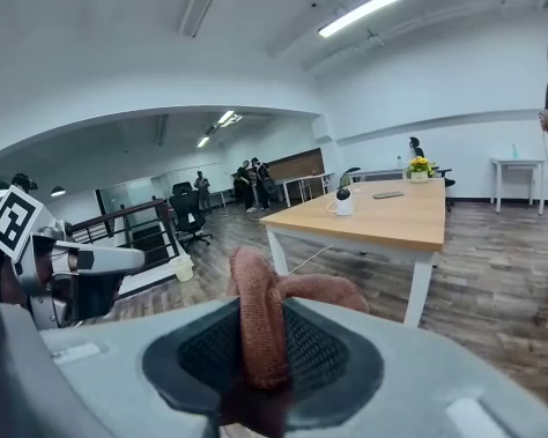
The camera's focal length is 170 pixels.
in the picture how much farther away the surface at <297, 139> is than the surface at <398, 199>

Roughly 3.73 m.

Compute the norm of the vector from the surface at <311, 156> to the surface at <378, 188>.

Roughly 3.52 m.

how far away is the surface at <217, 54> from the camera in this shot

Roughly 2.00 m.

Please give distance of the surface at <169, 307> from the surface at <217, 54>.

Roughly 3.44 m.

For this photo, is the surface at <378, 188> or the surface at <169, 307> closer to the camera?

The surface at <378, 188>.

Give the depth of the surface at <143, 135> relative to the camera.

Roughly 4.38 m.

Distance of the surface at <311, 156> from camera < 7 m?

Yes.

